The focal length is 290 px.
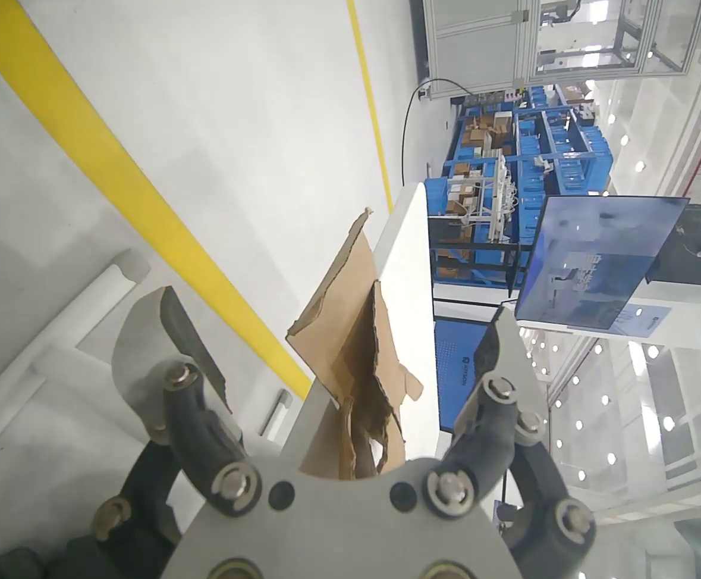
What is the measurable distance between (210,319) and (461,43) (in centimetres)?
295.1

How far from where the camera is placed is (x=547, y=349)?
558.4 centimetres

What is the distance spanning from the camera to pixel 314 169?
3.889 ft

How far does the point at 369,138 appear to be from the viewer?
1.70m

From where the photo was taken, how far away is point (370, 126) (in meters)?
1.68

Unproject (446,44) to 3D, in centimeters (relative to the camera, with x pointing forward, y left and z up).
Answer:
(235.5, -81.4, 207.9)

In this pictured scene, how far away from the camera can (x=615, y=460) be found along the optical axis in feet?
15.13

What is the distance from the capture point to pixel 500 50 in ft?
7.41

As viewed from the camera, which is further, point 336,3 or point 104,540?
point 336,3

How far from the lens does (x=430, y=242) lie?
2.81 metres

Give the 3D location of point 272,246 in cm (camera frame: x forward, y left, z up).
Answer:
(97.7, 27.0, 14.7)

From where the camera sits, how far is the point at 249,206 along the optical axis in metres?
0.87

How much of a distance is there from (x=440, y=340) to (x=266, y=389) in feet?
11.24

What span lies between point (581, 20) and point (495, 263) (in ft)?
8.66

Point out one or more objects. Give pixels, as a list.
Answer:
- carton (349, 357)

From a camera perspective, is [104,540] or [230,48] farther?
[230,48]

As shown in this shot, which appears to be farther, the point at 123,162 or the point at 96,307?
the point at 123,162

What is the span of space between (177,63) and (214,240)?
41.2cm
